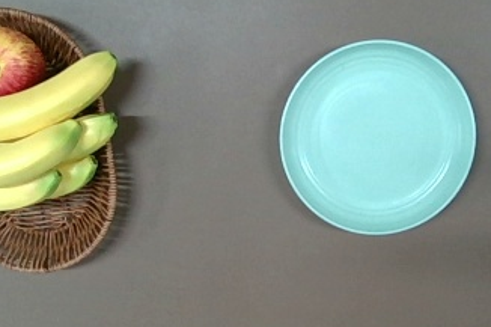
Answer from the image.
Pick the bigger one in real life: the glossy red-yellow apple located at [0, 62] or the plate located at [378, 128].
a) the glossy red-yellow apple
b) the plate
Answer: b) the plate
When the plate located at [378, 128] is moved to the glossy red-yellow apple located at [0, 62], does it go right or left in the photo?
a) right
b) left
Answer: b) left
To get the plate located at [378, 128] over to the brown woven wicker basket located at [50, 235], would it have to go right or left in the image?
a) left
b) right
Answer: a) left
Where is the brown woven wicker basket located at [50, 235] vertically in the frame compared to the glossy red-yellow apple located at [0, 62], up or down?
a) up
b) down
Answer: b) down
